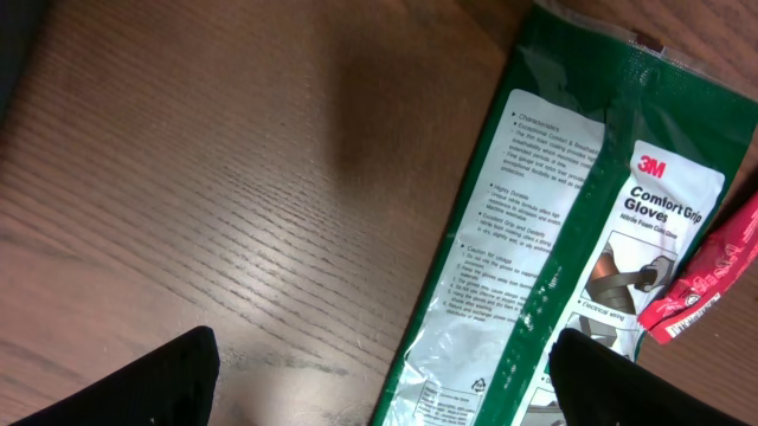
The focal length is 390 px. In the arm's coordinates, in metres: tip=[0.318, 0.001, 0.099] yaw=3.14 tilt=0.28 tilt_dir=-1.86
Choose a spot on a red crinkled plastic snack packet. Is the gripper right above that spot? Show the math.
Red crinkled plastic snack packet: at (725, 256)
Going straight down, the gripper lands at: (363, 239)
Gap right in the picture: about 0.191 m
Gap up in the picture: about -0.007 m
Picture right, in the arm's axes = (cos(yaw), sin(yaw)) = (cos(3.14), sin(3.14)) = (-1.000, 0.002)
Picture up, in the arm's axes = (-sin(yaw), cos(yaw)) = (-0.002, -1.000)
Move = gap right * picture right + gap up * picture up = 0.191 * (-1.000, 0.002) + (-0.007) * (-0.002, -1.000) = (-0.191, 0.007) m
New position = tip + move = (0.318, 0.001) + (-0.191, 0.007) = (0.127, 0.008) m
Distance to move = sqrt((-0.191)^2 + 0.007^2) = 0.191 m
Lined up (within 0.02 m)? 0.191 >= 0.02, so no
